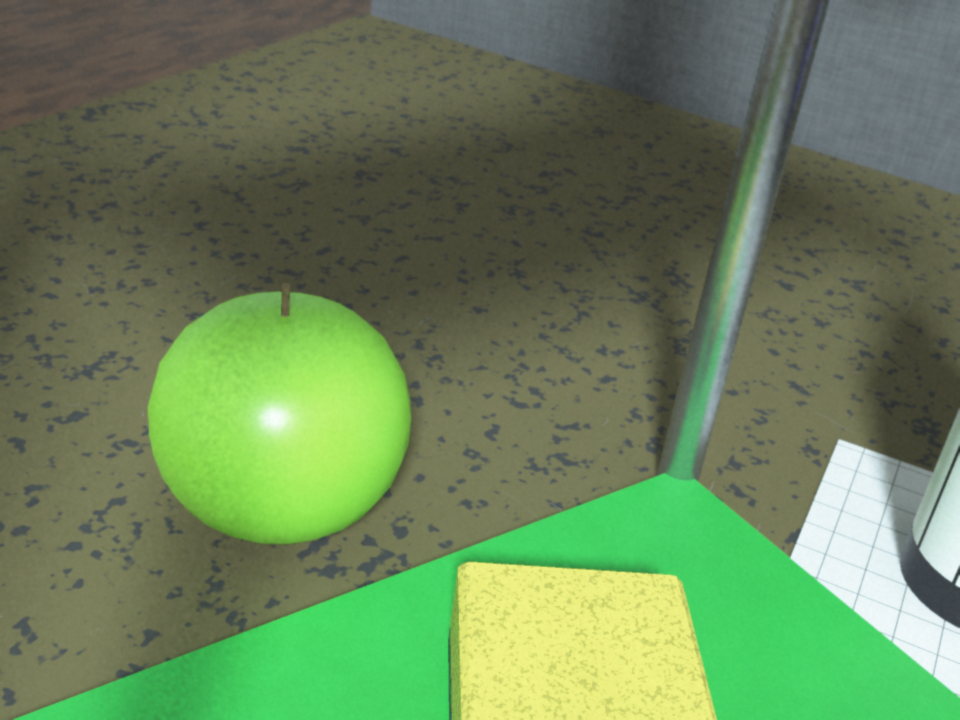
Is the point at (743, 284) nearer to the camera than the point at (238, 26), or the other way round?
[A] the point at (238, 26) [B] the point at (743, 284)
[B] the point at (743, 284)

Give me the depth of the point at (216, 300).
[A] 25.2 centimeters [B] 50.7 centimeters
[B] 50.7 centimeters

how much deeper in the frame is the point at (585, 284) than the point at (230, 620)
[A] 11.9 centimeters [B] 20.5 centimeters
[B] 20.5 centimeters

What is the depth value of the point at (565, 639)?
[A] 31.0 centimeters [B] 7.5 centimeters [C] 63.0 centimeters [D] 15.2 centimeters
[A] 31.0 centimeters

